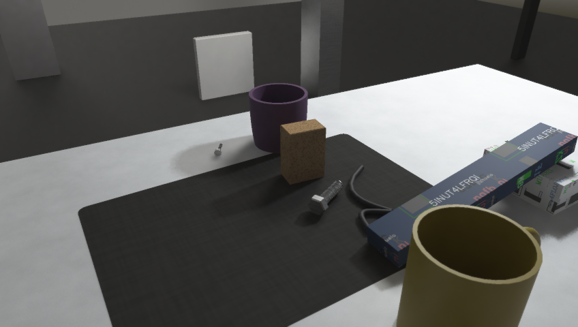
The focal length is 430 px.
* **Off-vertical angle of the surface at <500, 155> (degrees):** 79 degrees
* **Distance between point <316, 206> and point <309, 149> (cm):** 7.4 centimeters
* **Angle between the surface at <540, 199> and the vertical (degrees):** 0 degrees
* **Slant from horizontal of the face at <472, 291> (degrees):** 90 degrees
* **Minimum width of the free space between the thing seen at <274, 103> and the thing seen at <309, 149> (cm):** 4.3 centimeters
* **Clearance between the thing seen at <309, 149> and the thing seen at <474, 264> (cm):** 19.7 centimeters
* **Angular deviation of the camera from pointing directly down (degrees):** 60 degrees
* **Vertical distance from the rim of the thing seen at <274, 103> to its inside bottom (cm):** 6.9 centimeters
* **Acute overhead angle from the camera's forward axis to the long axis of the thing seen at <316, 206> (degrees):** 33 degrees
